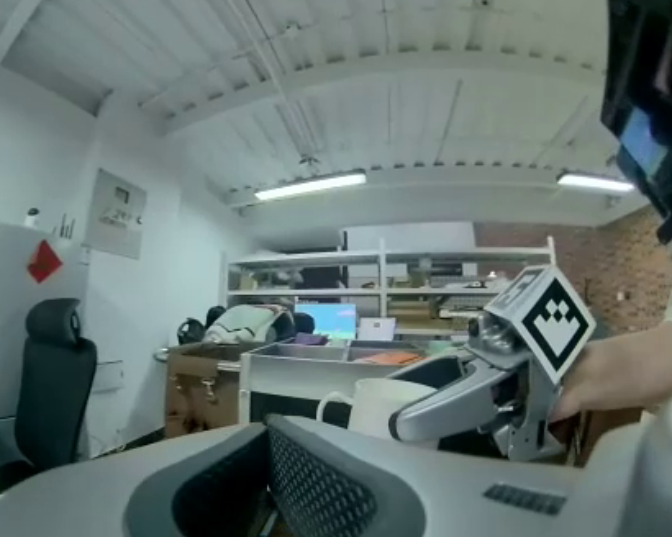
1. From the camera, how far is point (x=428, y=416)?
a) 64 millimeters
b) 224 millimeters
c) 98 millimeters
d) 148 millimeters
d)
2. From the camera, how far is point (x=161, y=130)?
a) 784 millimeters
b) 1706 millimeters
b)
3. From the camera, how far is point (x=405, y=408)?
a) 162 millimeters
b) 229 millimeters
a)
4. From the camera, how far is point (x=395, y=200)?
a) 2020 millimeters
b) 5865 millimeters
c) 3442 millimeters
c)
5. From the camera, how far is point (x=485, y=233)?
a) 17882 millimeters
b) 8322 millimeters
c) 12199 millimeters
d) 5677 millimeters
d)
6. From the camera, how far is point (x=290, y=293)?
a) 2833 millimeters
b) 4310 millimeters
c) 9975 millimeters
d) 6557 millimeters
a)
